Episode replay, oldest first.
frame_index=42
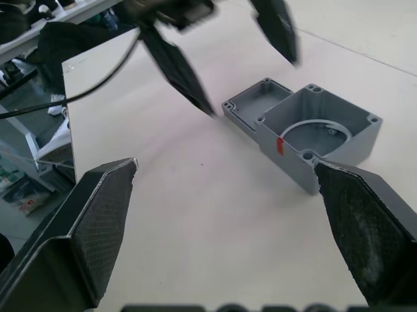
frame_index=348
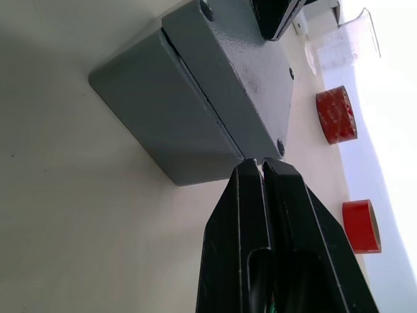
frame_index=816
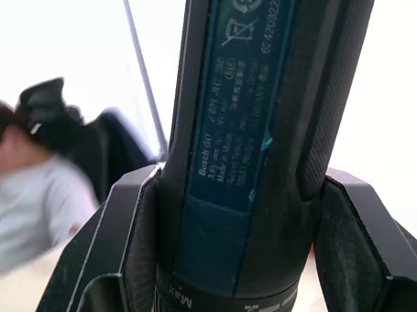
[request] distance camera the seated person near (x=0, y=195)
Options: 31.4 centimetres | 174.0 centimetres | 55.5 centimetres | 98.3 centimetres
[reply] 98.3 centimetres
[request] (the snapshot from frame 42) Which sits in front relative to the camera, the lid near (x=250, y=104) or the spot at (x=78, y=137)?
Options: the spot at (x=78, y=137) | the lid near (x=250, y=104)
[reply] the lid near (x=250, y=104)
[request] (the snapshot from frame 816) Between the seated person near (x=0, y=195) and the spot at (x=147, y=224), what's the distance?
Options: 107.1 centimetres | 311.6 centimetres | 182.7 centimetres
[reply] 107.1 centimetres
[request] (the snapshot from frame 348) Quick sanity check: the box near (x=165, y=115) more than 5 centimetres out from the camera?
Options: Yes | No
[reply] Yes
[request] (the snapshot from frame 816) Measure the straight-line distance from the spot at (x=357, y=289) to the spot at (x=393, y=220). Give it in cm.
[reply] 1.4 centimetres
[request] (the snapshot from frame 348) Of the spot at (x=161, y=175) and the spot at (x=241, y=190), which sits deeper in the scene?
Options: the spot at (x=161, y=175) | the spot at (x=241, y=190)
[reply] the spot at (x=161, y=175)
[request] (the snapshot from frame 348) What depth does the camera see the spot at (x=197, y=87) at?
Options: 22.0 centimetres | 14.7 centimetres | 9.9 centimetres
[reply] 9.9 centimetres
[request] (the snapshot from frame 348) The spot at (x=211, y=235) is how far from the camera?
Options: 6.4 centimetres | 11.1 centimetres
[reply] 6.4 centimetres
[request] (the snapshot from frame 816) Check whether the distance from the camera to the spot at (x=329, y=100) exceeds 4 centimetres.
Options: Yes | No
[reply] Yes
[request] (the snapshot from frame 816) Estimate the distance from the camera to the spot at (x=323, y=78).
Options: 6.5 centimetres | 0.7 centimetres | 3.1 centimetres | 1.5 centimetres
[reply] 6.5 centimetres
